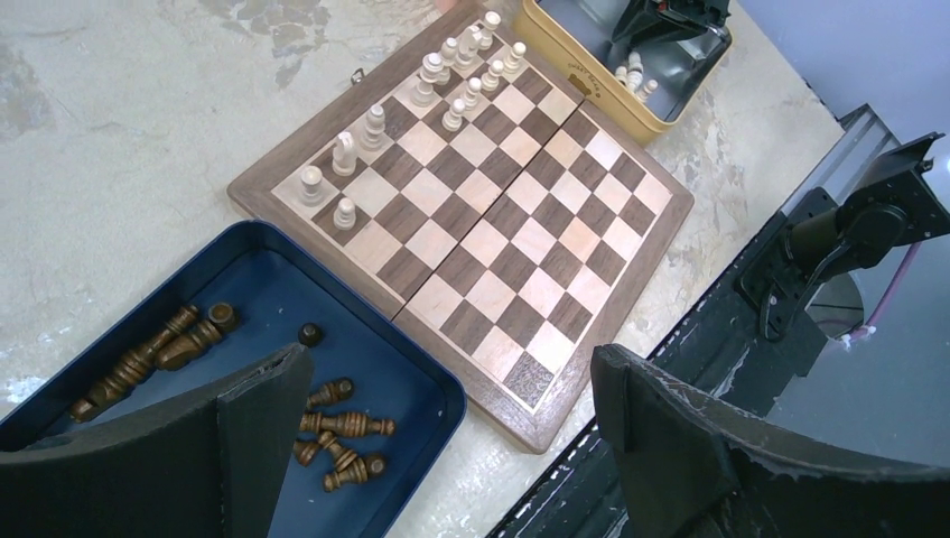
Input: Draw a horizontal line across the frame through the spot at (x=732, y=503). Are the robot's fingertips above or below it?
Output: above
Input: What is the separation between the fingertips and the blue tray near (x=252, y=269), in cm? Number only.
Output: 23.9
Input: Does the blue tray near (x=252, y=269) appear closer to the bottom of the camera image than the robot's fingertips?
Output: no
